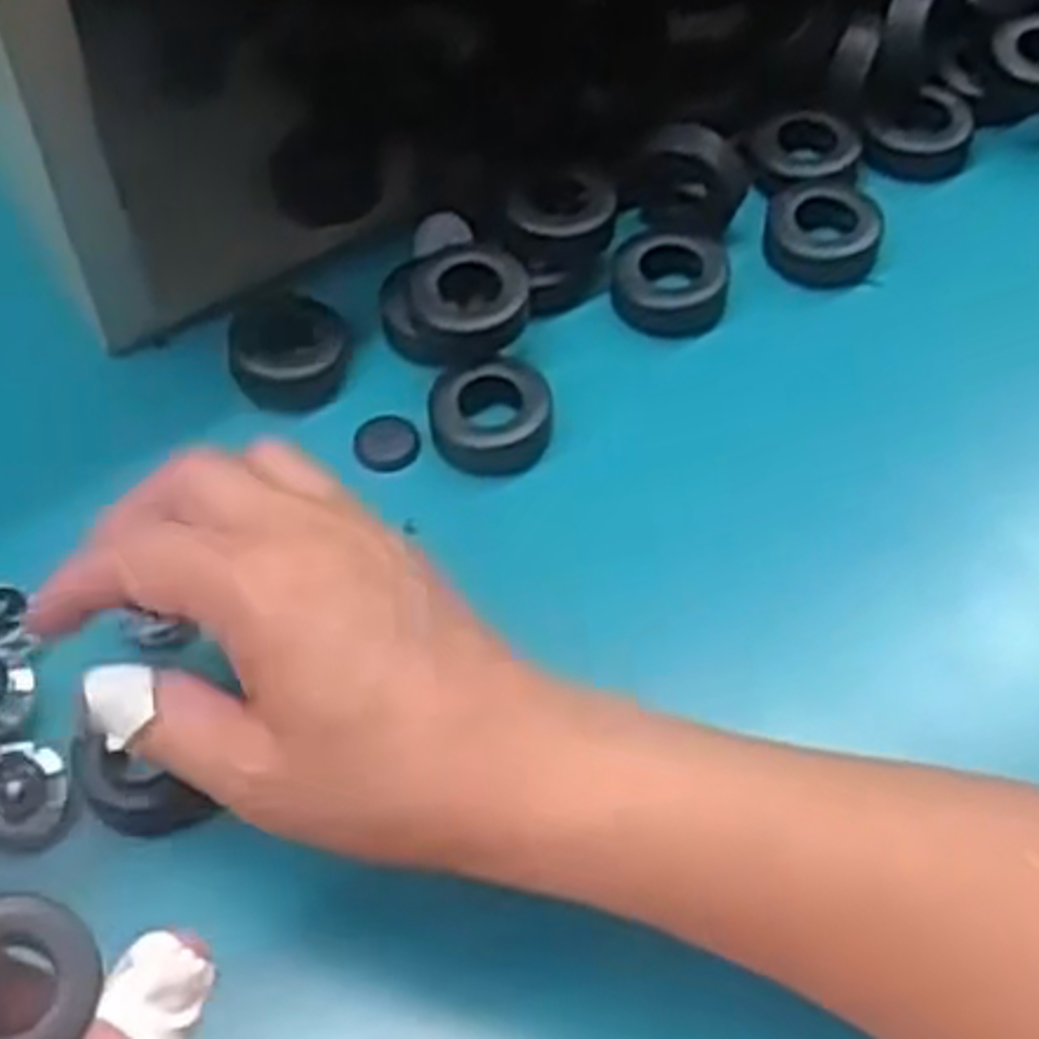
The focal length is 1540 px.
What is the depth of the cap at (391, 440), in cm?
48.7
